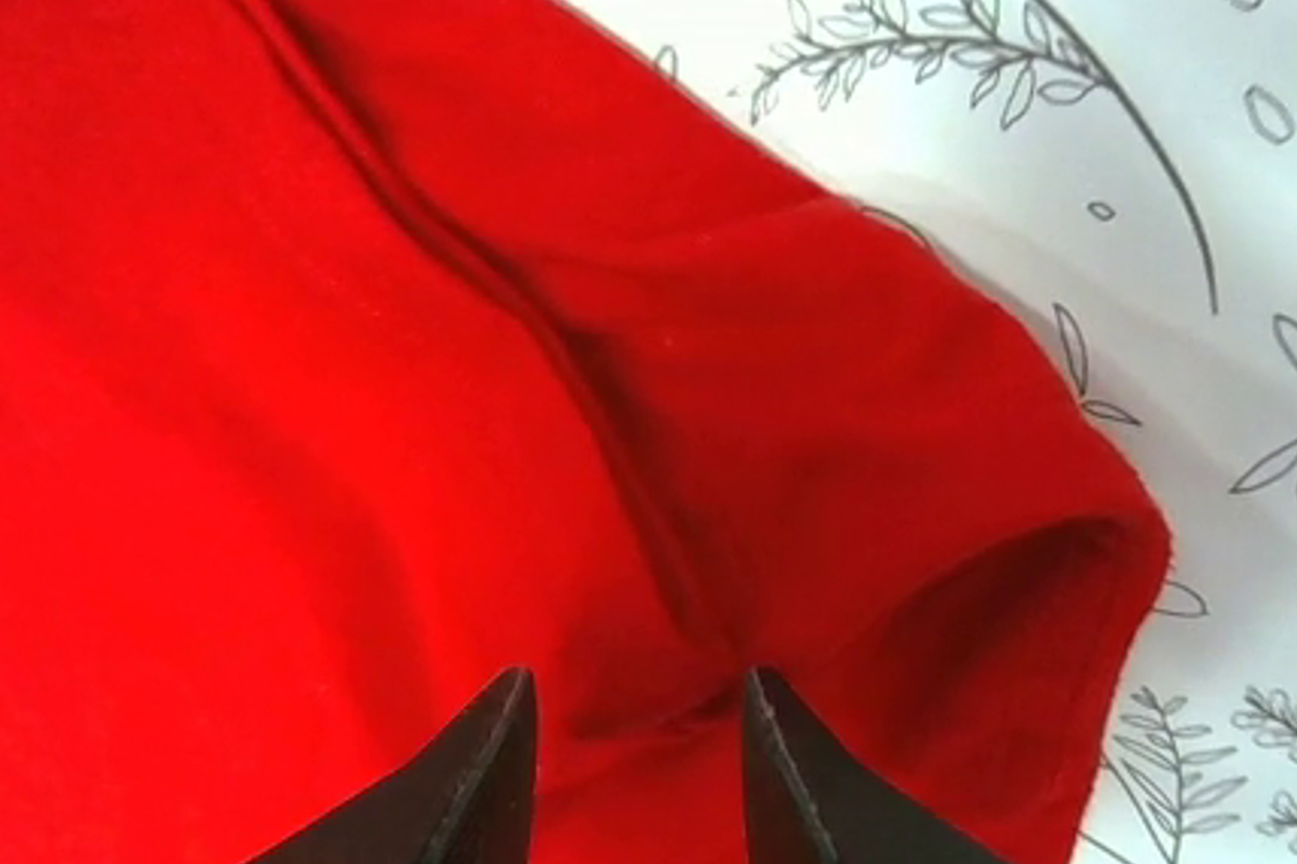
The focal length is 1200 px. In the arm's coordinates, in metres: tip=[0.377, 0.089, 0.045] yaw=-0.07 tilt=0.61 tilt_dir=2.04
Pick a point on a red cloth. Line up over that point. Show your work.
Red cloth: at (237, 338)
Spot straight below the gripper: (699, 614)
Gap right in the picture ≈ -0.072 m
Gap up in the picture ≈ 0.036 m
Picture right, in the arm's axes = (cos(yaw), sin(yaw)) = (cos(-0.07), sin(-0.07)) = (0.998, -0.070)
Picture up, in the arm's axes = (-sin(yaw), cos(yaw)) = (0.070, 0.998)
Move = gap right × picture right + gap up × picture up = -0.072 × (0.998, -0.070) + 0.036 × (0.070, 0.998) = (-0.069, 0.041) m
New position = tip + move = (0.377, 0.089) + (-0.069, 0.041) = (0.308, 0.130) m
Length of the move = √((-0.069)² + 0.041²) = 0.080 m
Already lined up (within 0.02 m)? 0.080 ≥ 0.02, so no
